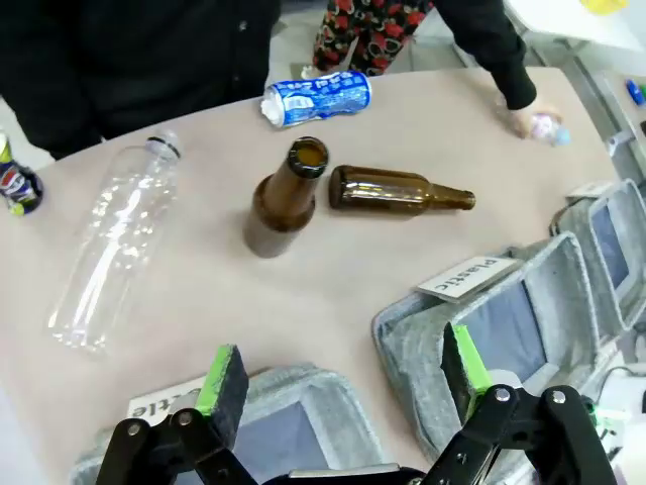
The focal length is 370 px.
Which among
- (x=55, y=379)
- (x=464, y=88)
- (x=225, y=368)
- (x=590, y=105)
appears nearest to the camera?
(x=225, y=368)

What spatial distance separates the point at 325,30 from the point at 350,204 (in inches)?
38.84

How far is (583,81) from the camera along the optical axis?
2380 millimetres

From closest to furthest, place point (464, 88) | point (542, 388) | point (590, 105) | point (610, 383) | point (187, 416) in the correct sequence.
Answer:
1. point (187, 416)
2. point (542, 388)
3. point (464, 88)
4. point (610, 383)
5. point (590, 105)

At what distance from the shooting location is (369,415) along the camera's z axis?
1.271 ft

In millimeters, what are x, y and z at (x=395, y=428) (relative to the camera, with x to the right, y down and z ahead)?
(84, 213, 391)

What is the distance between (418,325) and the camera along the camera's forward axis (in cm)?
34.6

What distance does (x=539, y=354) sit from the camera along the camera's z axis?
468 mm

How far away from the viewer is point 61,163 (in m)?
0.347

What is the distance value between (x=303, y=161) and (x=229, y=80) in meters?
0.304

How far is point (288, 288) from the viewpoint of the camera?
39.5 cm

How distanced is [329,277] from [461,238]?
20.0 cm

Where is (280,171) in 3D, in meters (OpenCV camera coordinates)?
(-0.030, -0.052, 0.244)

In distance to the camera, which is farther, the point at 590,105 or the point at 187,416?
the point at 590,105

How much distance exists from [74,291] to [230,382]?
30.8 centimetres

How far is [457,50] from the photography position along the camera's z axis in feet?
6.177

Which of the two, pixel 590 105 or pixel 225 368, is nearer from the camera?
pixel 225 368

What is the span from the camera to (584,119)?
684mm

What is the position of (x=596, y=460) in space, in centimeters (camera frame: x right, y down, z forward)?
(6.4, 5.0, 5.8)

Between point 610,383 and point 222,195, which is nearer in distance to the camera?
point 222,195

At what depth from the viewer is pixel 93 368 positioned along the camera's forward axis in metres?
0.314

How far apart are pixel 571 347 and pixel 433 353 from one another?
321 mm

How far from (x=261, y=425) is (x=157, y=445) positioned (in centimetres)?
29.2
